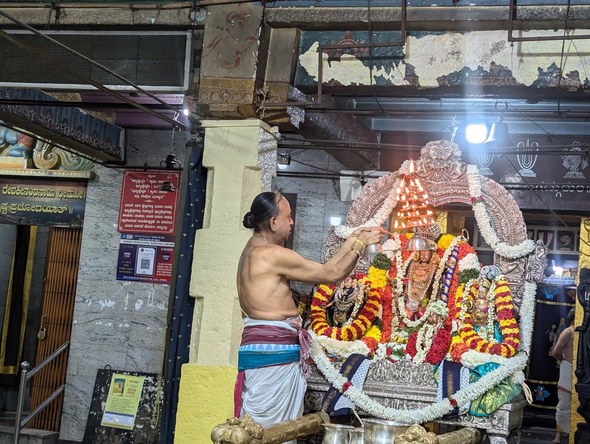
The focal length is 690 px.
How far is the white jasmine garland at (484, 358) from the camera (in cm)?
568.4
